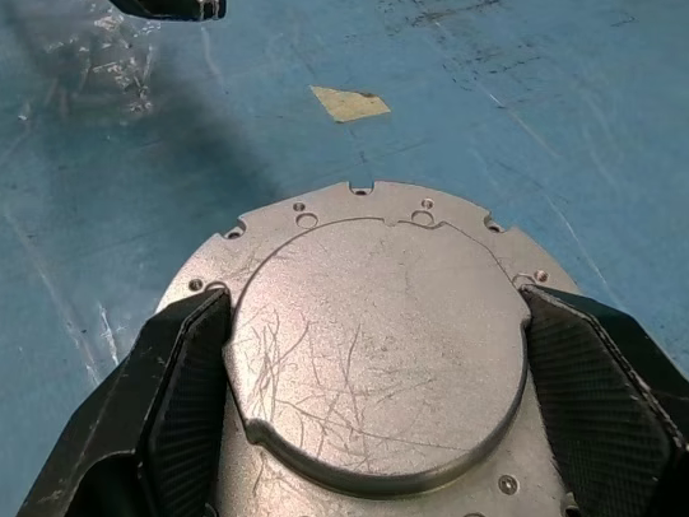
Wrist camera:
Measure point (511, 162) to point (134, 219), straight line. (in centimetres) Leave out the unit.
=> 13.5
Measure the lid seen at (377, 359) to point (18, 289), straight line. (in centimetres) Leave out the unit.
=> 12.0
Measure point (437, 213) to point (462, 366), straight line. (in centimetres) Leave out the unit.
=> 4.1
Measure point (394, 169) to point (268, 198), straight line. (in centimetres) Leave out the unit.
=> 4.7
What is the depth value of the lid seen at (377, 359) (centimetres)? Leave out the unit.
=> 8.8
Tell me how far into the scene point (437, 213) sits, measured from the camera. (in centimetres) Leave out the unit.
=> 11.6
